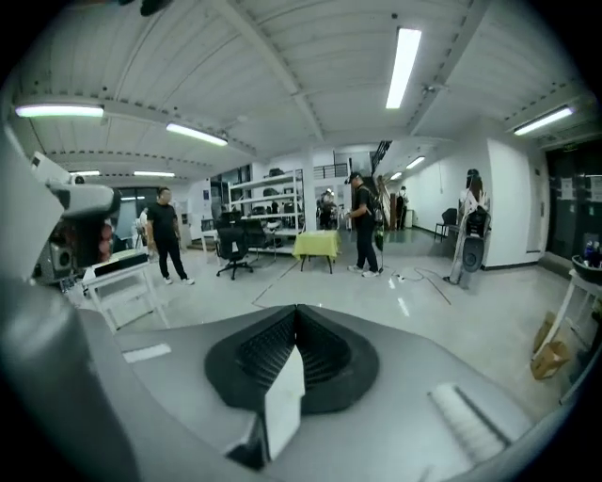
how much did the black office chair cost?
can't tell from the photo
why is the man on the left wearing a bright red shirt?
he isn't, his shirt is black
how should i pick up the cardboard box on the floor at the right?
support it from underneath with both hands
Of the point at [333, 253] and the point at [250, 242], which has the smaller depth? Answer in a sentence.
Between the point at [333, 253] and the point at [250, 242], the one closer to the camera is the point at [333, 253].
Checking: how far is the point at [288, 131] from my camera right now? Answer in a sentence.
From where the picture was taken, the point at [288, 131] is about 2.94 m away.
